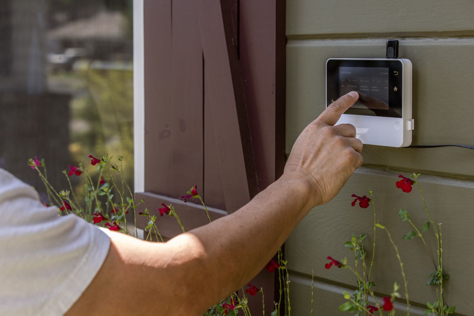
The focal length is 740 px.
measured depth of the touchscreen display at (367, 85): 112.7 cm
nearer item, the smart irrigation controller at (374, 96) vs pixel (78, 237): Pixel (78, 237)
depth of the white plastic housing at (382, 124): 112.6 cm
